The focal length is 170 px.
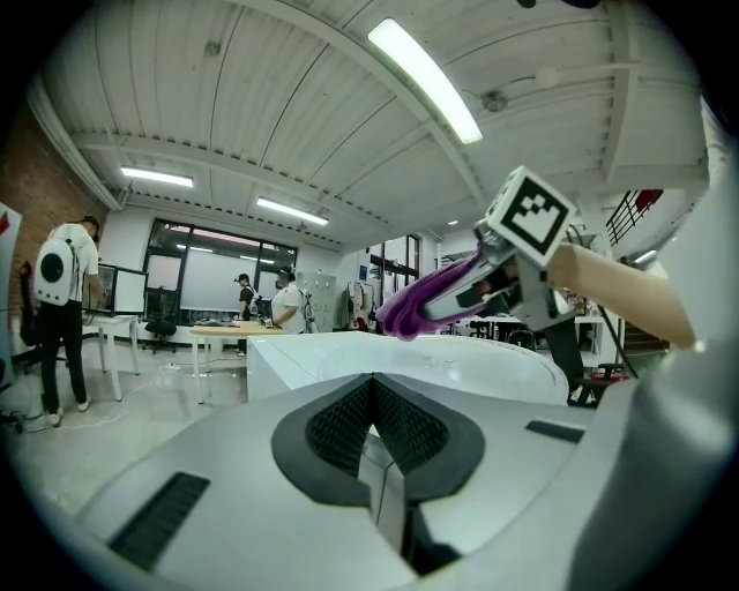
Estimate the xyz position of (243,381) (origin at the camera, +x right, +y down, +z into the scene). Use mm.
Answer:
(-1794, 1301, 1980)

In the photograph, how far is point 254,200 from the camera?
2.72 m

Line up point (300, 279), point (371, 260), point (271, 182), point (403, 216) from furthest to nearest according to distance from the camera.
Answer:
point (371, 260), point (300, 279), point (403, 216), point (271, 182)

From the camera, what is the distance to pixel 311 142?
5.304ft

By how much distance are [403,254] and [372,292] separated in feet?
5.51

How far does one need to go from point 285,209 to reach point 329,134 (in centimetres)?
135.0

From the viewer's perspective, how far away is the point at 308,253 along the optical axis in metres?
4.50

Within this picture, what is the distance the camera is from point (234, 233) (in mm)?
3390

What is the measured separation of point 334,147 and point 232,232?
10.480ft

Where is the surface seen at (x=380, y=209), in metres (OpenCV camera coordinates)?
(0.202, -1.527, 3.121)

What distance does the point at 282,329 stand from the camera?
78.85 inches

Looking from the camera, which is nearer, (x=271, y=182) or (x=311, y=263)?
(x=271, y=182)

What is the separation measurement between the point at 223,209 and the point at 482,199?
4.87 metres

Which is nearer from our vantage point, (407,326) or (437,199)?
(407,326)

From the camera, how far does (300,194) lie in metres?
2.35

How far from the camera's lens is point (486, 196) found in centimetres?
221.9

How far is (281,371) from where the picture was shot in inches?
6.26

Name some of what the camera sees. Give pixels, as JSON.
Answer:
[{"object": "plate", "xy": [462, 360]}]
